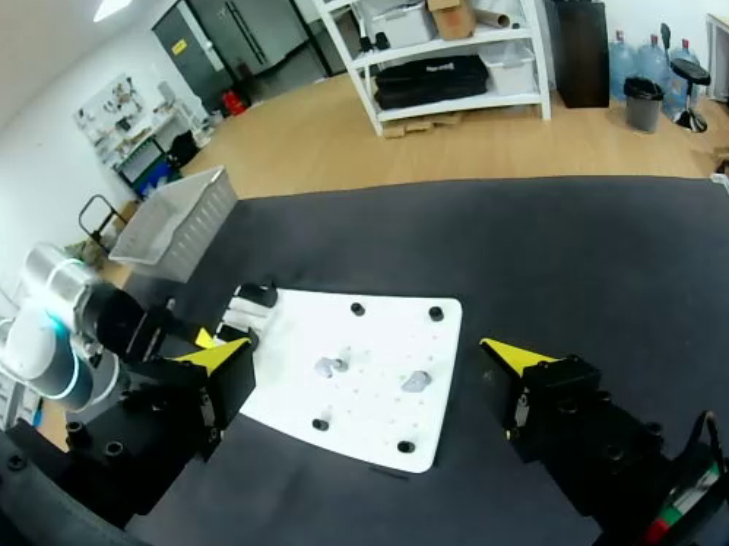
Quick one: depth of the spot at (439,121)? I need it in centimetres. 178.9 cm
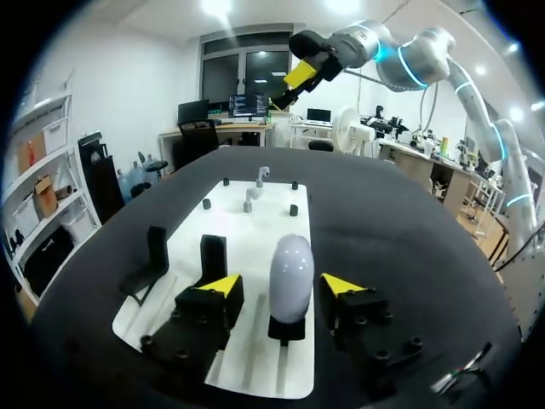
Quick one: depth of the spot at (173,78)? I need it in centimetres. 193.8 cm
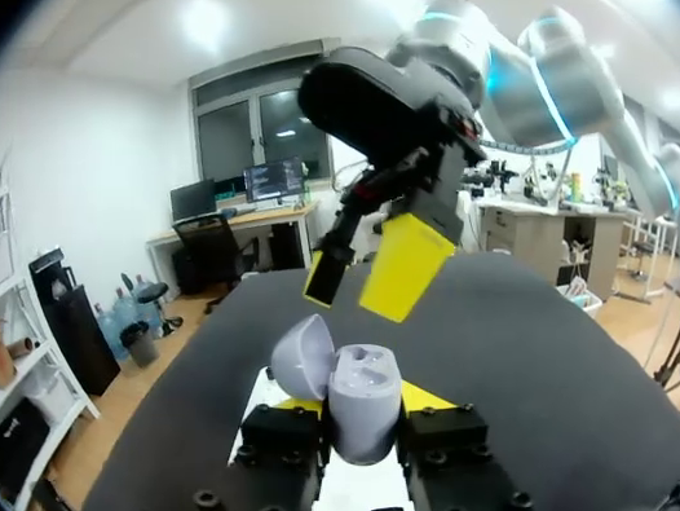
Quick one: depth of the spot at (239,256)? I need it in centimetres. 180.4 cm
